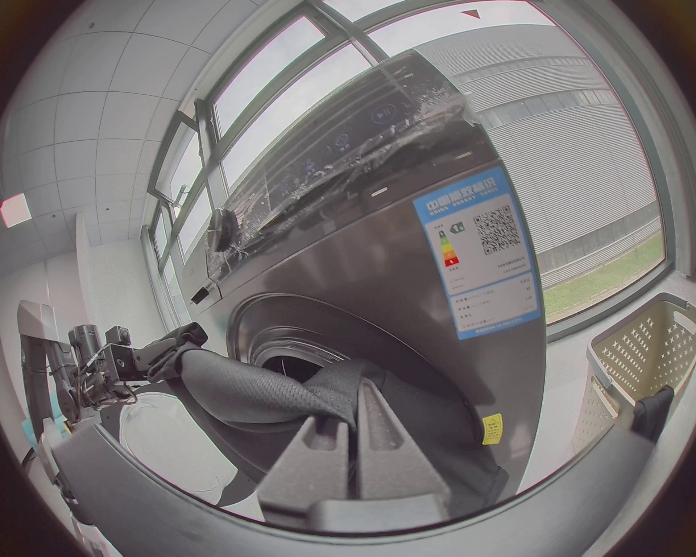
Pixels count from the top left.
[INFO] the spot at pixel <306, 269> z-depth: 183 mm
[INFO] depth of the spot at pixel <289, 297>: 209 mm
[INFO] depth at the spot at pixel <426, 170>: 114 mm
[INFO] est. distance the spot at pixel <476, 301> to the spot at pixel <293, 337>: 208 mm
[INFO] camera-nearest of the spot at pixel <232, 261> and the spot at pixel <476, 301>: The spot at pixel <476, 301>
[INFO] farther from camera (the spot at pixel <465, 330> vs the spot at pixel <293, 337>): The spot at pixel <293, 337>
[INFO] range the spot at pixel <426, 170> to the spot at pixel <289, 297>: 183 mm
